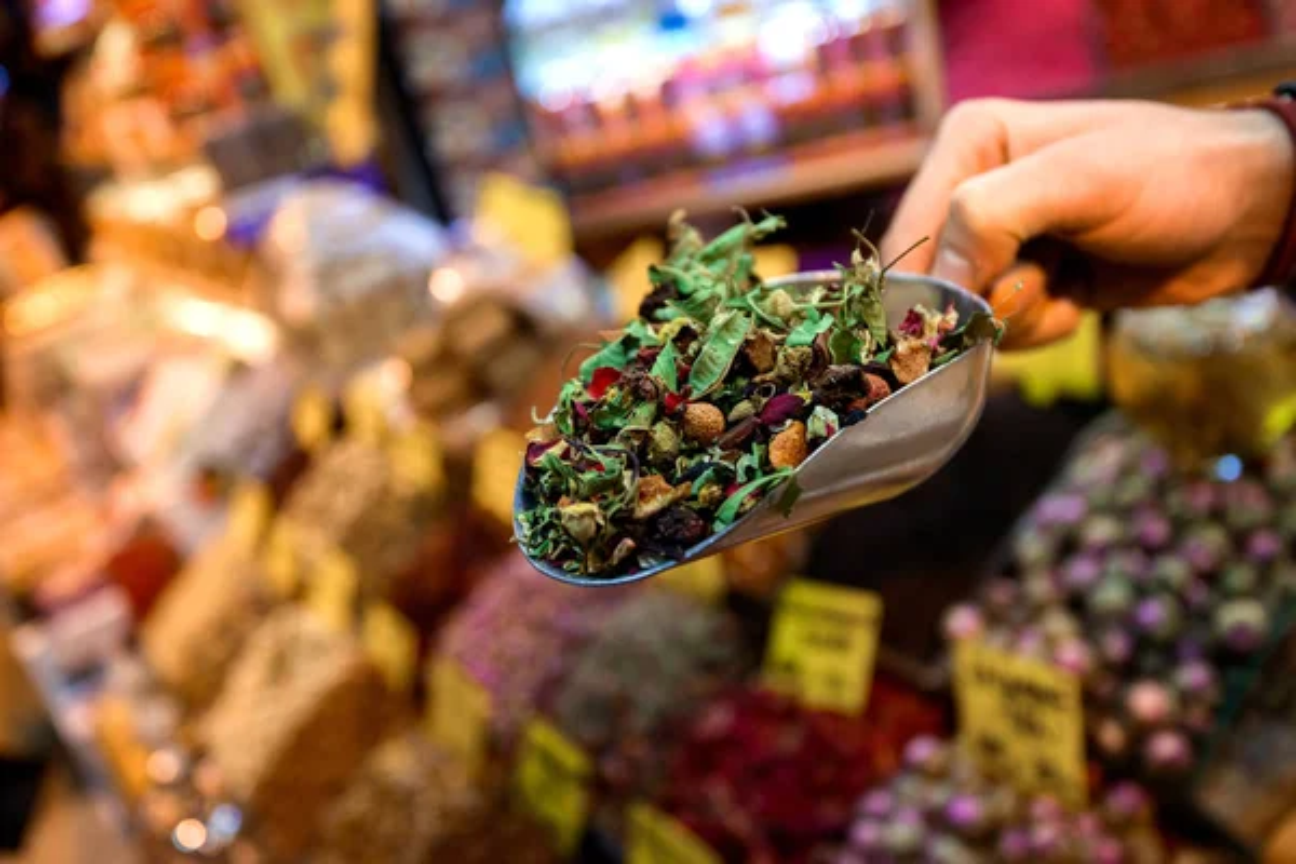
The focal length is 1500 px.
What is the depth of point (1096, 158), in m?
0.557
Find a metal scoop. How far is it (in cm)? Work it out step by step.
Location: (856, 448)
Opposite edges: (567, 582), (990, 348)
Apparent size = sqrt((990 - 567)**2 + (582 - 348)**2) = 483 px
Actual size ~ 15.8 cm
Distance = focal length * actual size / apparent size = 1500 * 15.8 / 483 = 49.1 cm
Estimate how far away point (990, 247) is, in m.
0.549
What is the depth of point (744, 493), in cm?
46.4
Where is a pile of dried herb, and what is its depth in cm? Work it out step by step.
Location: (716, 400)
Opposite edges: (521, 530), (884, 279)
Apparent size = sqrt((884 - 521)**2 + (530 - 279)**2) = 441 px
Actual size ~ 14.5 cm
Distance = focal length * actual size / apparent size = 1500 * 14.5 / 441 = 49.3 cm
